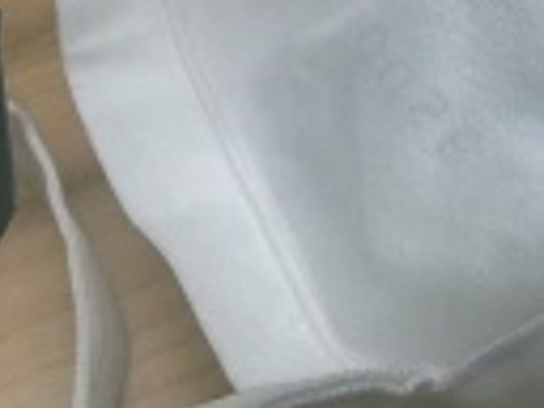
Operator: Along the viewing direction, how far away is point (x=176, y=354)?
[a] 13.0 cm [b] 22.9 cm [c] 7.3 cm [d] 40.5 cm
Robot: [b]
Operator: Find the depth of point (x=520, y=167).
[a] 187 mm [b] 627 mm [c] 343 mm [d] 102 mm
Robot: [a]
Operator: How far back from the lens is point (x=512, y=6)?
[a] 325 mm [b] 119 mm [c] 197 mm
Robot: [c]
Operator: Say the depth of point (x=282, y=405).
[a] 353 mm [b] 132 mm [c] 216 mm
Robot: [b]
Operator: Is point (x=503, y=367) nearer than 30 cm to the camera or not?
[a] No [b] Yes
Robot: [b]
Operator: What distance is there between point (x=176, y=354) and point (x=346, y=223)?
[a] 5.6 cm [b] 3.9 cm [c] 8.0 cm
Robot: [a]
